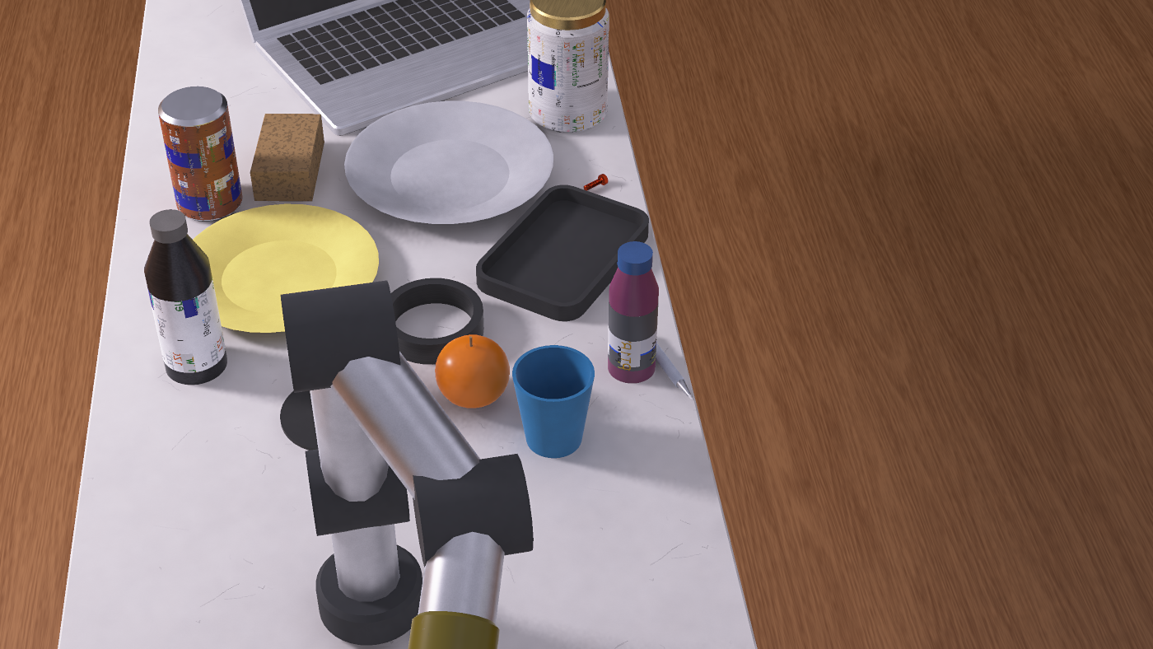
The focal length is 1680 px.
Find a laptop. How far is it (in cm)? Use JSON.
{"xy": [387, 51], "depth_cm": 188.9}
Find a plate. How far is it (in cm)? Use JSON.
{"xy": [282, 259], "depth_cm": 162.5}
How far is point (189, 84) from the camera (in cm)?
186.0
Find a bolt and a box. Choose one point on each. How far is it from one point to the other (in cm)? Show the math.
Bolt: pixel (597, 182), depth: about 171.4 cm
Box: pixel (287, 157), depth: about 169.4 cm
Gap across the image: about 31.3 cm
Depth gap = 171.4 - 169.4 = 2.0 cm
Total distance = sqrt(gap across the image^2 + depth gap^2) = sqrt(31.3^2 + 2.0^2) = 31.4 cm
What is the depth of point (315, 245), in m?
1.641
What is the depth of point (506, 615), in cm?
130.6
